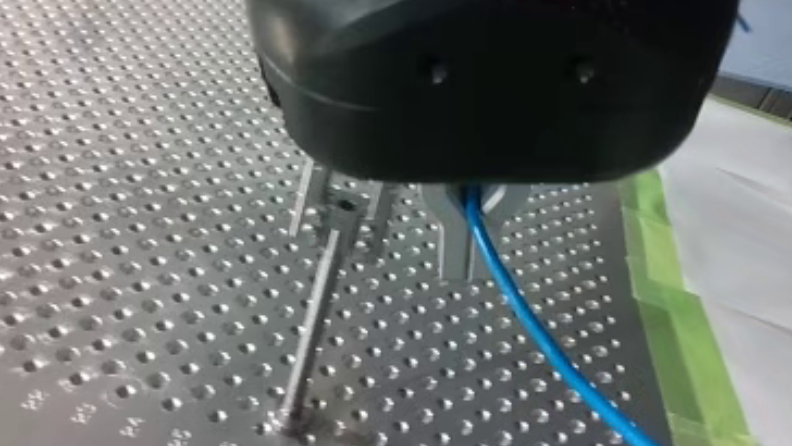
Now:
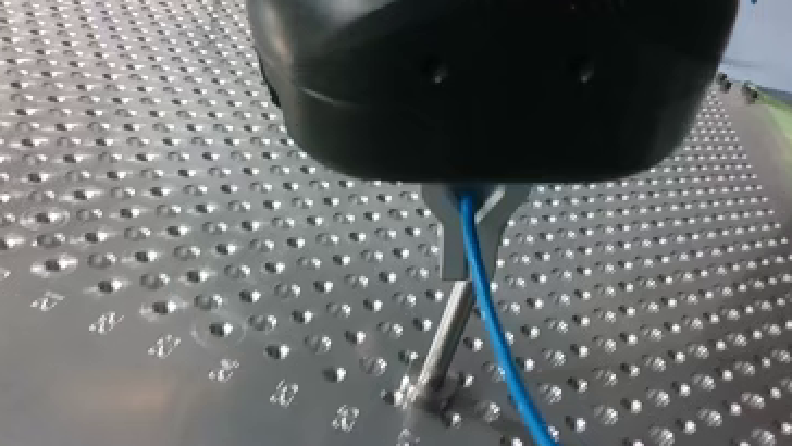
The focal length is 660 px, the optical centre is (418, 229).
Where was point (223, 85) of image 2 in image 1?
[103, 131]
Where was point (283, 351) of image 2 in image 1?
[177, 403]
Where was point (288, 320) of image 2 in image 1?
[179, 374]
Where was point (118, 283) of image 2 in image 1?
[36, 362]
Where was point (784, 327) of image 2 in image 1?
[576, 314]
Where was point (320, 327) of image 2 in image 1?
[204, 375]
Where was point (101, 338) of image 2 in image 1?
[30, 414]
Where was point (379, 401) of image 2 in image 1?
[252, 433]
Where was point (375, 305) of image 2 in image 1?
[249, 347]
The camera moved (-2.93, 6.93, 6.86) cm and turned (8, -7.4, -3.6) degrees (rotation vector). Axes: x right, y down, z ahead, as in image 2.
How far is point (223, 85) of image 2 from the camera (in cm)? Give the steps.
Same point in image 1: (103, 131)
Lens distortion: small
With the camera's turn undone = (103, 131) rotated by (-8, 7.4, 3.6) degrees = (209, 211)
Disparity in y = 211 - 85 = 126 px
Pixels from centre = 211 - 229 = -18 px
Depth = (focal length * move down - pixels from centre * move ahead) / disparity = (660 * 6.93 - (-18) * 6.86) / 126 = (4573.8 - (-123.48)) / 126 = 4697.28 / 126 = 37.3 cm
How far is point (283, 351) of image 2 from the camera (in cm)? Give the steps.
Same point in image 1: (177, 403)
Lens distortion: small
With the camera's turn undone = (177, 403) rotated by (-8, 7.4, 3.6) degrees = (248, 484)
Disparity in y = 484 - 351 = 133 px
Pixels from centre = 484 - 229 = 255 px
Depth = (focal length * move down - pixels from centre * move ahead) / disparity = (660 * 6.93 - 255 * 6.86) / 133 = (4573.8 - 1749.3) / 133 = 2824.5 / 133 = 21.2 cm
